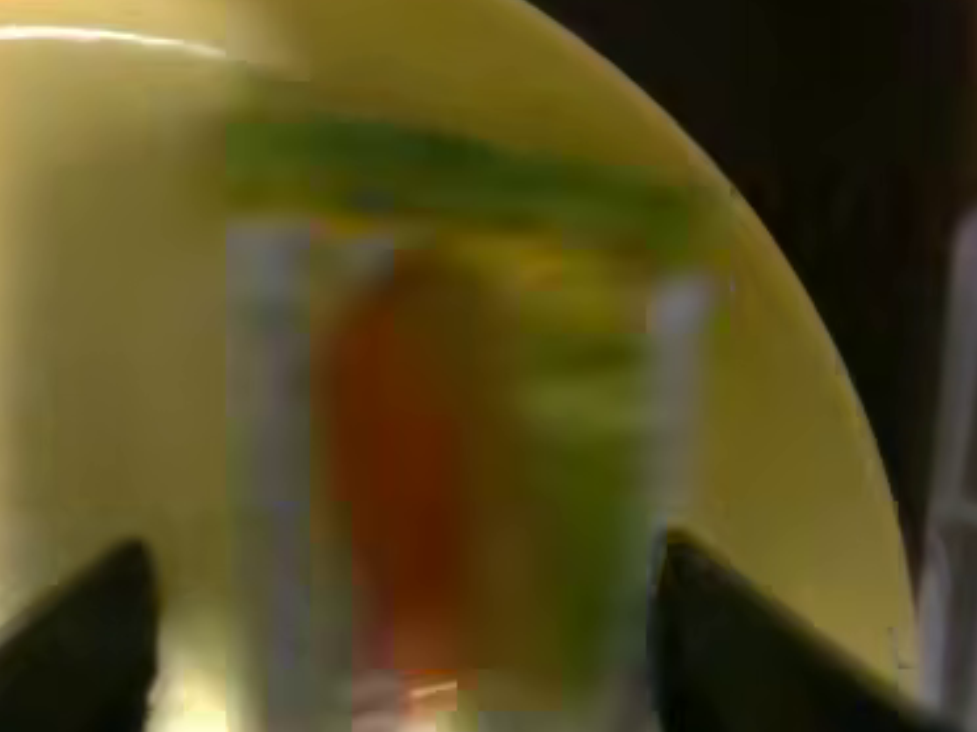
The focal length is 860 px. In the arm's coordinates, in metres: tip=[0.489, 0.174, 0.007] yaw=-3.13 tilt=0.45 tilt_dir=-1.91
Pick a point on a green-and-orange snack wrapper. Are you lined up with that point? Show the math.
Green-and-orange snack wrapper: pixel (434, 434)
Spot straight below the gripper: (377, 594)
Offset right in the image ~ 0.006 m
Offset up in the image ~ 0.019 m
Image right, in the arm's axes = (cos(yaw), sin(yaw)) = (cos(-3.13), sin(-3.13)) = (-1.000, -0.012)
Image up, in the arm's axes = (-sin(yaw), cos(yaw)) = (0.012, -1.000)
Move = offset right * image right + offset up * image up = 0.006 * (-1.000, -0.012) + 0.019 * (0.012, -1.000) = (-0.006, -0.019) m
Goal = tip + move = (0.489, 0.174) + (-0.006, -0.019) = (0.483, 0.155) m
Distance to move = sqrt((-0.006)**2 + (-0.019)**2) = 0.01992 m
Lined up (within 0.02 m)? 0.01992 < 0.02, so yes
